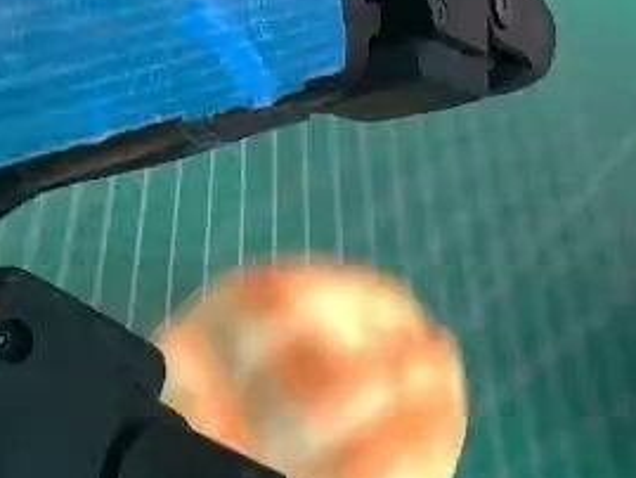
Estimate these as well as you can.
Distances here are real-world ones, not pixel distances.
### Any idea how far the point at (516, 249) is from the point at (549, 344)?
about 35 millimetres

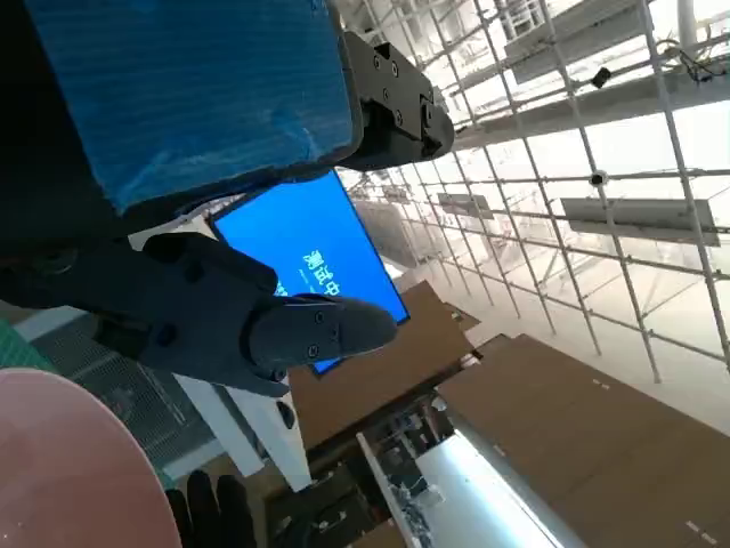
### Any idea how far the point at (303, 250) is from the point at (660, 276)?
about 2969 millimetres

